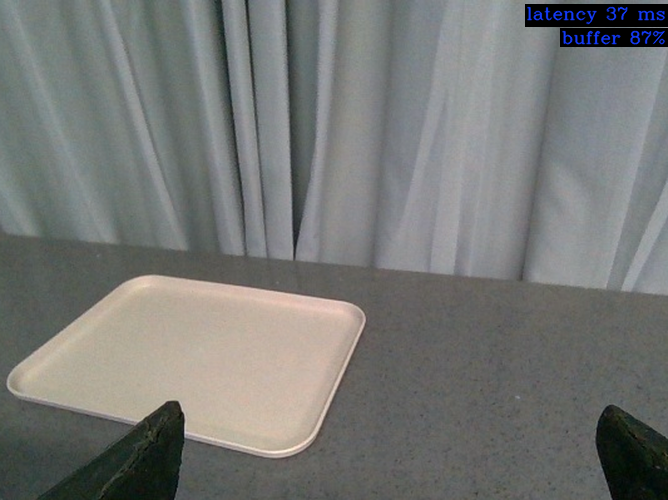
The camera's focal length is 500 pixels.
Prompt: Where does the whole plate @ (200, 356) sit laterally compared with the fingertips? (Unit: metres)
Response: Just about 0.162 m to the left.

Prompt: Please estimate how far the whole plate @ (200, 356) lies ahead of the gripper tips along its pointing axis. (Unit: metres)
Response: 0.338 m.

